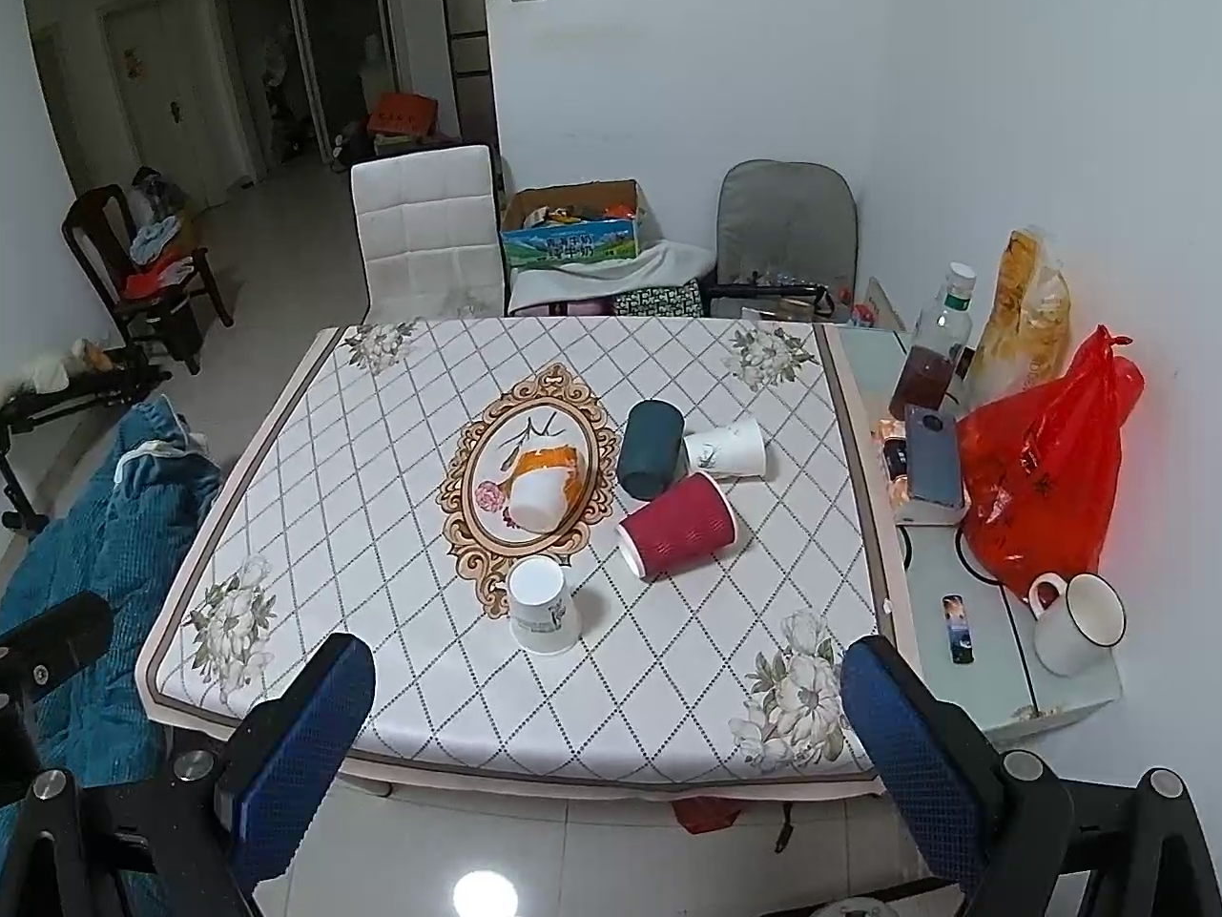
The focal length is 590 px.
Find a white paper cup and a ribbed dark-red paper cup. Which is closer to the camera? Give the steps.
White paper cup: at (729, 451), depth ≈ 78.2 cm
Ribbed dark-red paper cup: at (681, 530), depth ≈ 66.1 cm
Depths: 66.1 < 78.2
Closer to the camera: ribbed dark-red paper cup
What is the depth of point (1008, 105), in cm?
70.3
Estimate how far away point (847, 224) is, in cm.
140.1
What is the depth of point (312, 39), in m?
3.19
